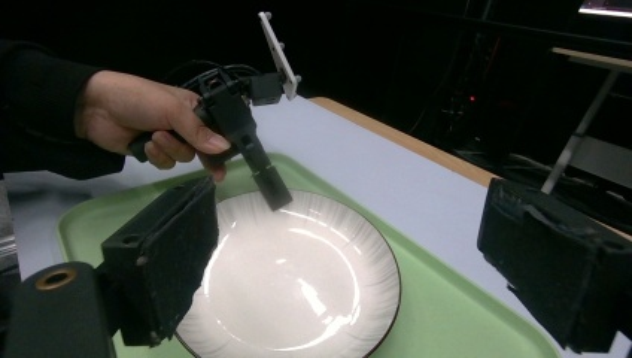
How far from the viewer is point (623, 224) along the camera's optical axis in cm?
152.6

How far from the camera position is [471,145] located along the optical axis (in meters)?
2.17

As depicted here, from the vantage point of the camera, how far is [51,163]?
0.29 meters

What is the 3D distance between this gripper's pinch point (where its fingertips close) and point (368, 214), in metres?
0.25

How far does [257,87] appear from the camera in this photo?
0.987 feet

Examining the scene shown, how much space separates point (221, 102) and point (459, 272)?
0.898 feet

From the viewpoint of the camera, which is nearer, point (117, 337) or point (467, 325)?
point (117, 337)

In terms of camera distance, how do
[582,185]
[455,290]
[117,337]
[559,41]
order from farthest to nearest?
1. [582,185]
2. [559,41]
3. [455,290]
4. [117,337]

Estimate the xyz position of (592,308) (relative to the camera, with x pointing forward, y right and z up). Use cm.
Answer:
(6.5, 5.6, -2.6)

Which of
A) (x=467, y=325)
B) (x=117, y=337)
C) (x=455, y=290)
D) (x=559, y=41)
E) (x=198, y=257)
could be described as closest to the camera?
(x=198, y=257)

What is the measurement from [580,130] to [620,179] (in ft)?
0.91

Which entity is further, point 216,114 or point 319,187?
point 319,187

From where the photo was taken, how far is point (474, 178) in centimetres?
51.2

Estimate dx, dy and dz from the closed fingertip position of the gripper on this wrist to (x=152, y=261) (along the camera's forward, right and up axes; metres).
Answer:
(-0.049, -0.041, -0.010)

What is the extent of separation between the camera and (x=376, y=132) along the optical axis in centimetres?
63.0

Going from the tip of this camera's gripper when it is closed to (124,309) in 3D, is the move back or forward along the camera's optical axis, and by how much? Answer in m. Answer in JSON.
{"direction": "back", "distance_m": 0.047}

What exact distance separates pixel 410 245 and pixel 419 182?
152 millimetres

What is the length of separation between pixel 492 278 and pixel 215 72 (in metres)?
0.32

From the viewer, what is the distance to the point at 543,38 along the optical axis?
0.94 metres

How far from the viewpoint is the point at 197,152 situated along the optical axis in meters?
0.31

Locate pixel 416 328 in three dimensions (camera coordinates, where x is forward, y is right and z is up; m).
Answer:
(0.254, 0.080, -0.118)

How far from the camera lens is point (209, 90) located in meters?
0.28

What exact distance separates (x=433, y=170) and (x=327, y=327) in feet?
1.05

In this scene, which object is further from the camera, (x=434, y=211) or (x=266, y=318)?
(x=434, y=211)

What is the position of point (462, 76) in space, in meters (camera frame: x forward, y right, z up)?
(2.013, 0.919, 0.635)

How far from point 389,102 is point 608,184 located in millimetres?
1351

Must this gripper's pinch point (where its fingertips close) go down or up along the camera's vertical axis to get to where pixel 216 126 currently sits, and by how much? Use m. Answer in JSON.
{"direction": "up", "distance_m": 0.054}
